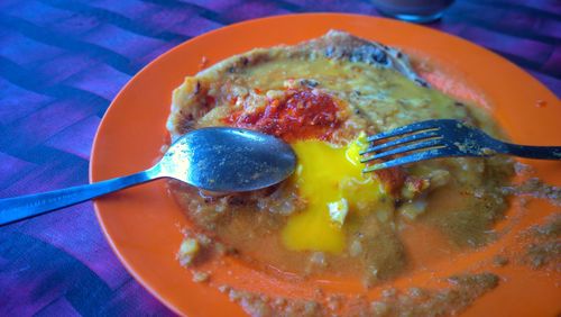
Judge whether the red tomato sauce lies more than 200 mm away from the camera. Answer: Yes
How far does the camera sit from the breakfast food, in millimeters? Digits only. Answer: 303
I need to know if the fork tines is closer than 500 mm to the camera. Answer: Yes
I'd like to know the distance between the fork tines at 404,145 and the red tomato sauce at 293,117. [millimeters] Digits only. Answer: 57
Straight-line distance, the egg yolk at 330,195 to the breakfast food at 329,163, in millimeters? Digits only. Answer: 18
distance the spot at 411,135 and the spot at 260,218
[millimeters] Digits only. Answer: 84
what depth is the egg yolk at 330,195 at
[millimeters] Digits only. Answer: 292
